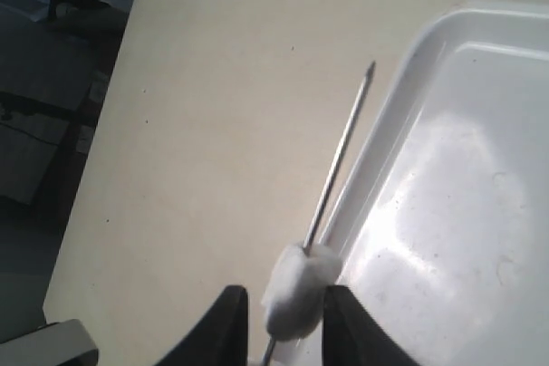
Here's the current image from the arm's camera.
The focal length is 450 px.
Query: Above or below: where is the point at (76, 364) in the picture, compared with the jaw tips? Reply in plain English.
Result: In the picture, the point at (76, 364) is below the jaw tips.
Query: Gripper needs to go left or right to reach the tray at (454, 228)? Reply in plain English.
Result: The tray at (454, 228) is positioned to the gripper's right.
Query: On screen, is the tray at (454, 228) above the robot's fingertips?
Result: Yes.
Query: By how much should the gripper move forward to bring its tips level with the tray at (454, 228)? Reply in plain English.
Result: The along-axis distance from the fingertips to the tray at (454, 228) works out to 8.0 cm.
